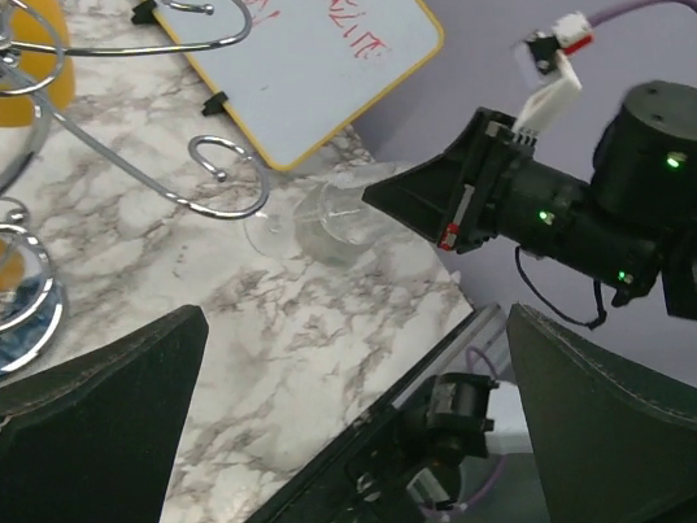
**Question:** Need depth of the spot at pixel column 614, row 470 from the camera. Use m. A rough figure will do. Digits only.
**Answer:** 0.08

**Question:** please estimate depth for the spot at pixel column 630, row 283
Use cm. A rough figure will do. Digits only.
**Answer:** 30

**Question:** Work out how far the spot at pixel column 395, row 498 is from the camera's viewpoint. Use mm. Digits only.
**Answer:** 587

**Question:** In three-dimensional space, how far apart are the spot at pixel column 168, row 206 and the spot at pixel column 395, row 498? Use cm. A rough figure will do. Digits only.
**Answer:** 42

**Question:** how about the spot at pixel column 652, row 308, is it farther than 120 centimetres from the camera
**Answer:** No.

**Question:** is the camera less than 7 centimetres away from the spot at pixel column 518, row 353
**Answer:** No.

